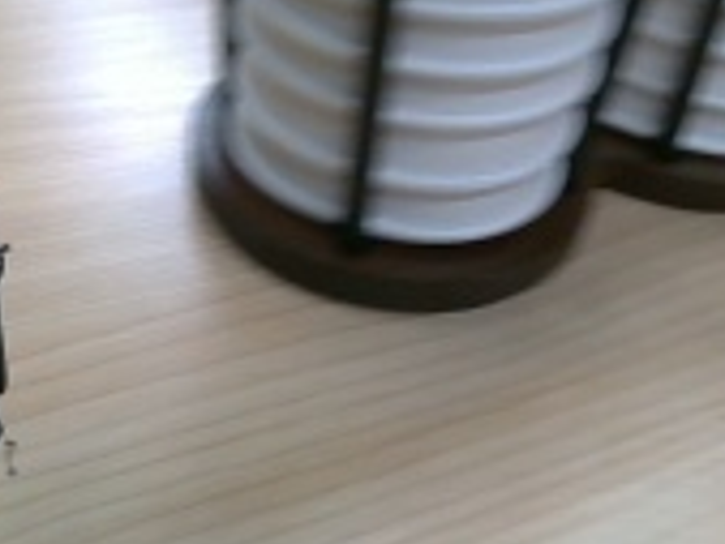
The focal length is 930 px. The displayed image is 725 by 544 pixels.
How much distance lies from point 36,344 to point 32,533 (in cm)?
4.5

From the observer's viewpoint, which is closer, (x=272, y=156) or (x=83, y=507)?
(x=83, y=507)

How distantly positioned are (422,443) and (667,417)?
0.056 meters

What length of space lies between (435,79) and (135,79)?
128 mm

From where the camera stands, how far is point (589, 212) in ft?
0.778

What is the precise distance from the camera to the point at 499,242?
221mm

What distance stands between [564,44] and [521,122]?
18 millimetres

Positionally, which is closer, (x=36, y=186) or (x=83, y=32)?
(x=36, y=186)

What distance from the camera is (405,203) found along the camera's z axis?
8.12 inches

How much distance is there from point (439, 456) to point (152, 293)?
0.074 meters

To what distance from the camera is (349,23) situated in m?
0.180

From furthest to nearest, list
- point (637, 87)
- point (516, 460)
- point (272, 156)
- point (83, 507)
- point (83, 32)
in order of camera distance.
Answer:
point (83, 32)
point (637, 87)
point (272, 156)
point (516, 460)
point (83, 507)

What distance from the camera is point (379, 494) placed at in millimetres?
181

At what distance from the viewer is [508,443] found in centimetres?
19.4

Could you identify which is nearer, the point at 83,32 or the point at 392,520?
the point at 392,520

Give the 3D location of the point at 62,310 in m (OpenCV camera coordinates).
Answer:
(-0.066, 0.008, 0.204)

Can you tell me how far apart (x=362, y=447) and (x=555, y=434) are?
4.1 cm

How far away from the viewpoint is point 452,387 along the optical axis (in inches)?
8.00

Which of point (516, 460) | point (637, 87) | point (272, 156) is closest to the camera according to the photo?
point (516, 460)

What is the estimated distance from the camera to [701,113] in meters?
0.254

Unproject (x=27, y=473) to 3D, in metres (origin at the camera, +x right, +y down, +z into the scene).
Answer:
(-0.062, 0.037, 0.174)

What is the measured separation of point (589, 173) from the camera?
26.1 cm

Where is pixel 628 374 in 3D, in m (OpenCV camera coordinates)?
(0.059, 0.023, 0.213)
